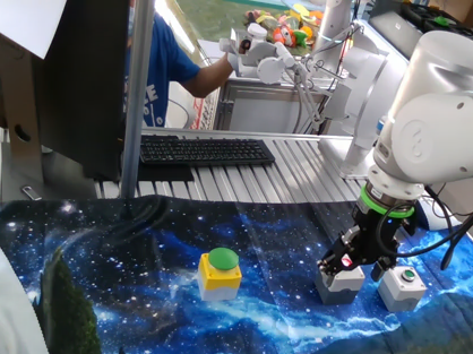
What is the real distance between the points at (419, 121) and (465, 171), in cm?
7.2
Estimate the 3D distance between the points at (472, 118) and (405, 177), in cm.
24.1
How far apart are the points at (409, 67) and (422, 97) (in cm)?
15.9
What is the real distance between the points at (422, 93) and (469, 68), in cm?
7.0
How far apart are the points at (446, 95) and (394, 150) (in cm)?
8.4
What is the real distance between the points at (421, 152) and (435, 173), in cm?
2.7
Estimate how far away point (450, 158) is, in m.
0.52
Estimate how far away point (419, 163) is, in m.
0.55
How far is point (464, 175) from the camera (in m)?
0.53
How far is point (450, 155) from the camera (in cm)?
52.1
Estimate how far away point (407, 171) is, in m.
0.57
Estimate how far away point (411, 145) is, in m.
0.56
